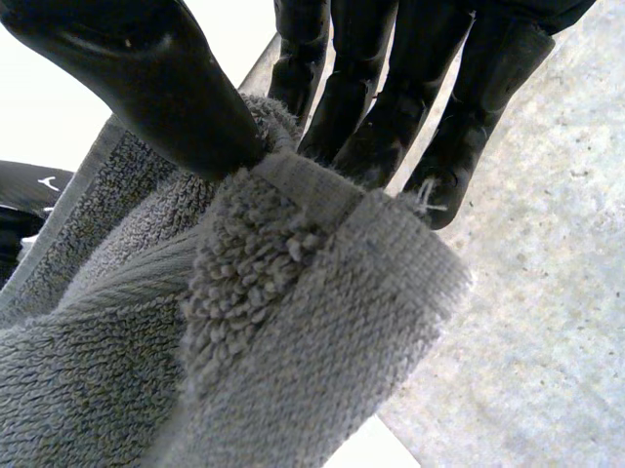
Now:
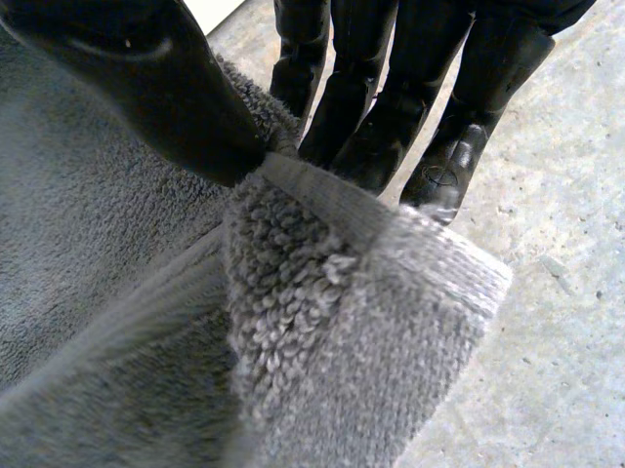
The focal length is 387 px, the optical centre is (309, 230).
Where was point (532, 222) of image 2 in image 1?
[613, 178]
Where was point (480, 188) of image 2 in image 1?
[546, 159]
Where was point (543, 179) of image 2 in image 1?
[610, 133]
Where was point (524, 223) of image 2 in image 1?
[605, 181]
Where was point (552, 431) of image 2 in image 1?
out of view
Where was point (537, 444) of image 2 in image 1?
out of view
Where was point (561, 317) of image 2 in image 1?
out of view
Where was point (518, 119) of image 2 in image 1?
[563, 83]
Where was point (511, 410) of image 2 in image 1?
out of view
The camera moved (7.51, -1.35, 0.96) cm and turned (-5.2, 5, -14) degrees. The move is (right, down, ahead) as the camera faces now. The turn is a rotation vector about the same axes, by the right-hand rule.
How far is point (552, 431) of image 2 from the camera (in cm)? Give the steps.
In image 1: out of view, so can't triangulate
Estimated depth ≈ 59.2 cm
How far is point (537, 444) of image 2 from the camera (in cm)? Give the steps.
In image 1: out of view, so can't triangulate
Estimated depth ≈ 59.7 cm
